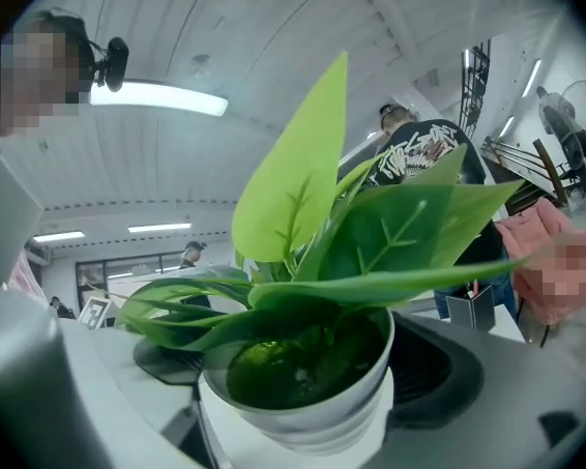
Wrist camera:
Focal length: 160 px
**Question:** From the camera, how far is point (x=197, y=188) (metres)? Roughly is fine.
**Answer:** 2.7m.

**Question:** How much distance separates the camera from point (x=237, y=108) (metres)? Roughly is fine.
**Answer:** 1.5m.

**Question:** Estimate the true distance between point (x=237, y=108) and point (x=153, y=186). Report lengths in metres. Roughly is fine.
**Answer:** 2.0m.

**Question:** Of point (x=166, y=157) and point (x=242, y=104), which sits deeper in the scene?
**Answer:** Point (x=166, y=157).

**Question:** Give me the range from the camera to point (x=153, y=186). Report lengths in metres. Roughly is fine.
**Answer:** 2.1m.

**Question:** I want to know how far point (x=255, y=115) is from the camera. Report lengths in metres. Roughly is fine.
**Answer:** 1.7m.

